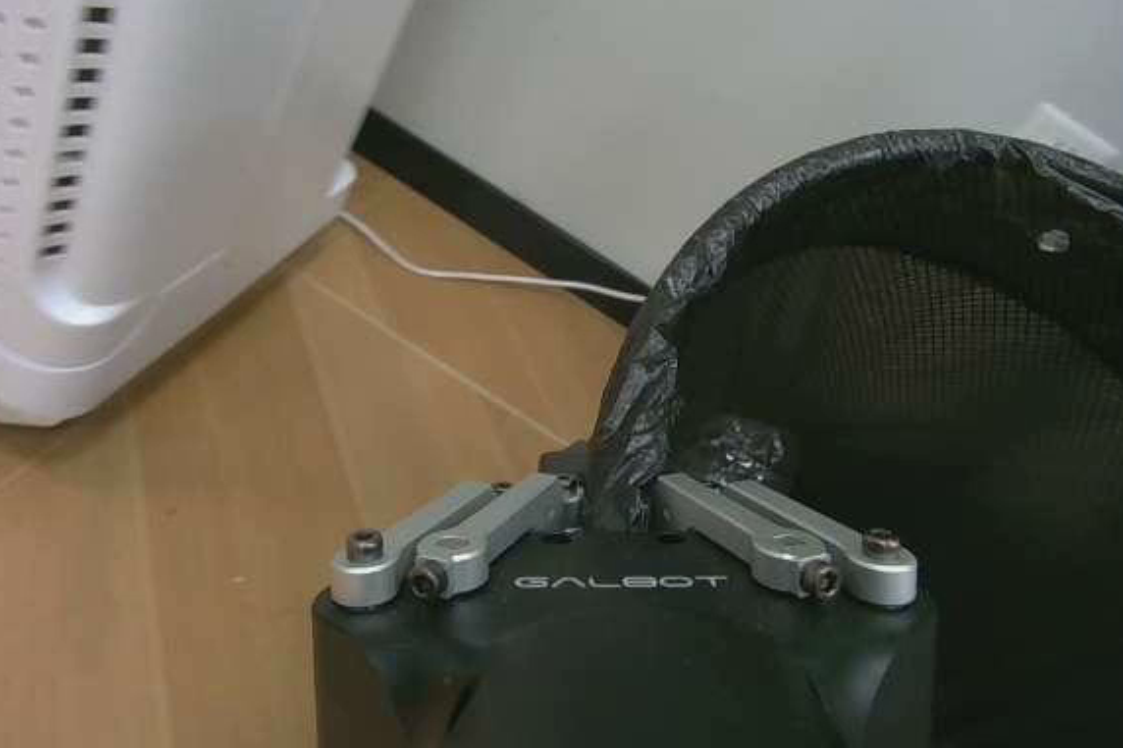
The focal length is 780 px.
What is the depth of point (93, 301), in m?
0.388
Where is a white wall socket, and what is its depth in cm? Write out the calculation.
Position in the image: (1049, 124)
Edges: (1028, 118), (1118, 147)
Span in pixels = √((1118 - 1028)² + (147 - 118)²) = 95 px
Actual span ≈ 8.5 cm
Distance from the camera = focal length × actual span / span in pixels = 780 × 8.5 / 95 = 69.8 cm
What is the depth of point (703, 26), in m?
0.753
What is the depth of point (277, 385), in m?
0.595
